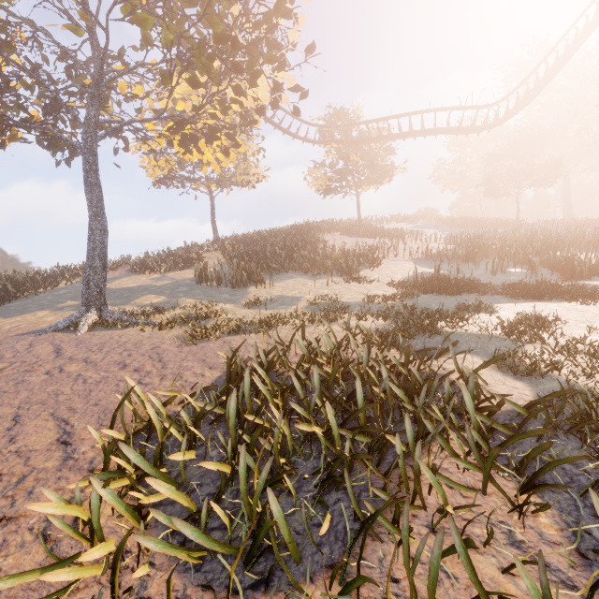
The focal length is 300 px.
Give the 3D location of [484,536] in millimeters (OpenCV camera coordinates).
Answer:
(1677, 2152, 2717)

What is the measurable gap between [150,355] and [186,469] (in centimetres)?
461

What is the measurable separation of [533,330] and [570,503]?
17.5 ft

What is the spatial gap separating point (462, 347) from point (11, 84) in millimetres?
26433

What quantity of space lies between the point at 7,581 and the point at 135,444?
204 cm

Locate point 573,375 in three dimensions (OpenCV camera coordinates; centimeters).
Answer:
(473, 132, 518)

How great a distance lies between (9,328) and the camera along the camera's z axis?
1054 cm

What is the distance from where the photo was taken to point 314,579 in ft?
7.90

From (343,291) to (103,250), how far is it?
9.79 m

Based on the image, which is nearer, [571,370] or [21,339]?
[571,370]

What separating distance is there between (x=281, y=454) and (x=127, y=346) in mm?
6573

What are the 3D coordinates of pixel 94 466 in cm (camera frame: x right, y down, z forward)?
(-257, 209, 375)

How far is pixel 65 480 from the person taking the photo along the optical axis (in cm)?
354

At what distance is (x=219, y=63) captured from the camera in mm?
11484

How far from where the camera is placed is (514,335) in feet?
25.8

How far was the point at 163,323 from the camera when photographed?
968cm

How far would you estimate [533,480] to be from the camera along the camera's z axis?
3.13 meters

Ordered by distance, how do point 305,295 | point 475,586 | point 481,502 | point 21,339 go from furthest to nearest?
point 305,295 > point 21,339 > point 481,502 > point 475,586

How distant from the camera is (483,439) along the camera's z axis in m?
3.53

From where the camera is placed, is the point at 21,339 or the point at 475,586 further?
the point at 21,339

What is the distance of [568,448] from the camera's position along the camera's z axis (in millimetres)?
3797

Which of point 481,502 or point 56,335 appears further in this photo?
point 56,335

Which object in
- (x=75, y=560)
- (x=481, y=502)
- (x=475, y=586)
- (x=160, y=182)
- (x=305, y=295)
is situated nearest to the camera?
(x=475, y=586)
